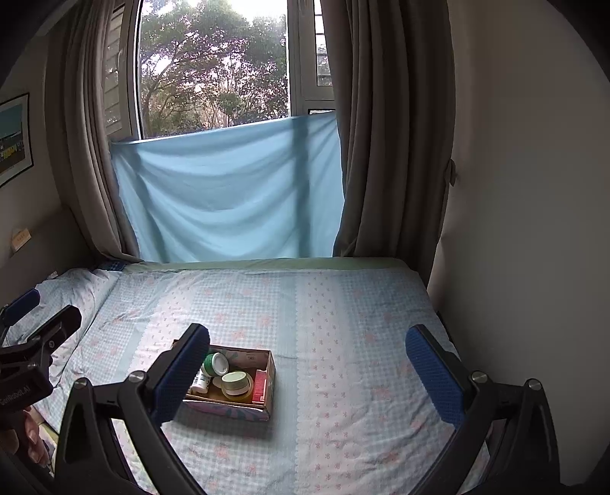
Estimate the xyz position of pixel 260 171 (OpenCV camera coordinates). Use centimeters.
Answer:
(-21.5, -42.8, 105.2)

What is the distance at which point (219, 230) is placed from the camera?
1223mm

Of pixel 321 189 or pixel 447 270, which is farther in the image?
pixel 321 189

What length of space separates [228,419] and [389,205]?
0.974 meters

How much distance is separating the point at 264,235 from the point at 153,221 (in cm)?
70.6

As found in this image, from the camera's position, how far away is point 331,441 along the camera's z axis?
454 millimetres

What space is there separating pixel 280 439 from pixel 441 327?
25.80 inches

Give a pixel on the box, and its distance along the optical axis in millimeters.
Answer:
(268, 388), 518 millimeters

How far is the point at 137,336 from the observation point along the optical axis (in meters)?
0.704

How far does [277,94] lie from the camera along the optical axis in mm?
875

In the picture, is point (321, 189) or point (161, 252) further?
point (161, 252)

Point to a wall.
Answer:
(534, 228)

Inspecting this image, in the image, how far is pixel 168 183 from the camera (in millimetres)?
1056

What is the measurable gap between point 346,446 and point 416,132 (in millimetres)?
1067

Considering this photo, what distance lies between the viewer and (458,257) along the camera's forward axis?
822mm

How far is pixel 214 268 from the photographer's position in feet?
3.394

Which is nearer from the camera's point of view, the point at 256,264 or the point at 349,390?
the point at 349,390

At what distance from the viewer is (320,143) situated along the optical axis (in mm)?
978

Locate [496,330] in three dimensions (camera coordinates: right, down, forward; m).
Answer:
(0.645, 0.235, 0.565)
